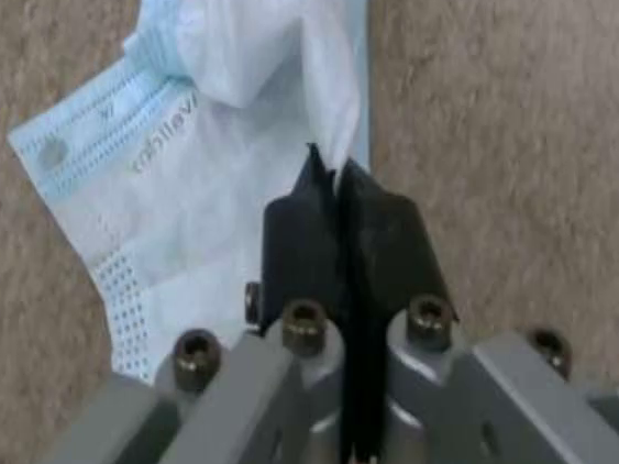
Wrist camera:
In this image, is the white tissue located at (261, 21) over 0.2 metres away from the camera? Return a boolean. False
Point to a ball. Can't see any ball.
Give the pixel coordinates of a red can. No red can in this image.
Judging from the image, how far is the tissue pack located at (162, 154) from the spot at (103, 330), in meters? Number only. 0.038
